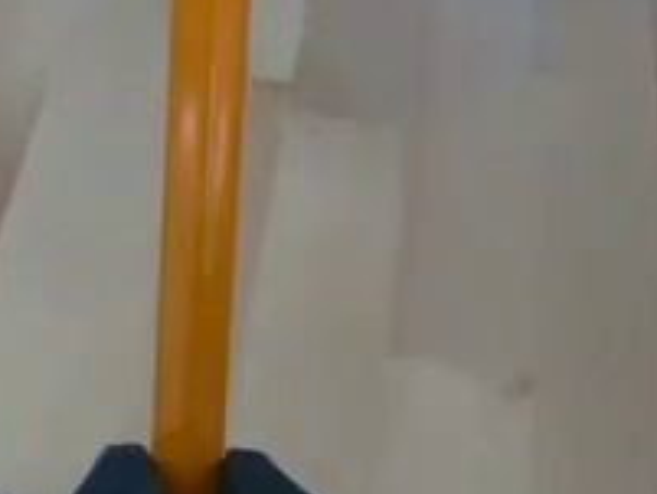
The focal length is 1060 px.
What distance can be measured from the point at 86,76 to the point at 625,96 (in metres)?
0.212

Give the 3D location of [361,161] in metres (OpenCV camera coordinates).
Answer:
(0.010, -0.031, 0.410)

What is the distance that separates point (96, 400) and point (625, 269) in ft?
0.629

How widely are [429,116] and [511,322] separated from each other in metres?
0.095

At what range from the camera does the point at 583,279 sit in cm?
39.3

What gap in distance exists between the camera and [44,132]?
396 mm

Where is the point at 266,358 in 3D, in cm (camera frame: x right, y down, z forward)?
(-2.2, 3.7, 35.4)

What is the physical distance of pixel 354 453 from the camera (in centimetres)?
33.9

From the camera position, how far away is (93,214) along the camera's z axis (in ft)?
1.236

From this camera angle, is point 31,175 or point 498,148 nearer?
point 31,175

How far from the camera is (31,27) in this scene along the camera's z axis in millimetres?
427

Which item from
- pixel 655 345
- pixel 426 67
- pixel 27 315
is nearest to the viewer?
pixel 27 315

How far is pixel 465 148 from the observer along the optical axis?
16.63 inches

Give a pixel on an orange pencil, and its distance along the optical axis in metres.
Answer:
(194, 119), 0.098 metres

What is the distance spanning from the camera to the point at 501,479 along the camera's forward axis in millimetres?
342

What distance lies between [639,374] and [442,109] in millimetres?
126

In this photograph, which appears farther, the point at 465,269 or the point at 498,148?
the point at 498,148

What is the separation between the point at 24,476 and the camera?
0.314 meters
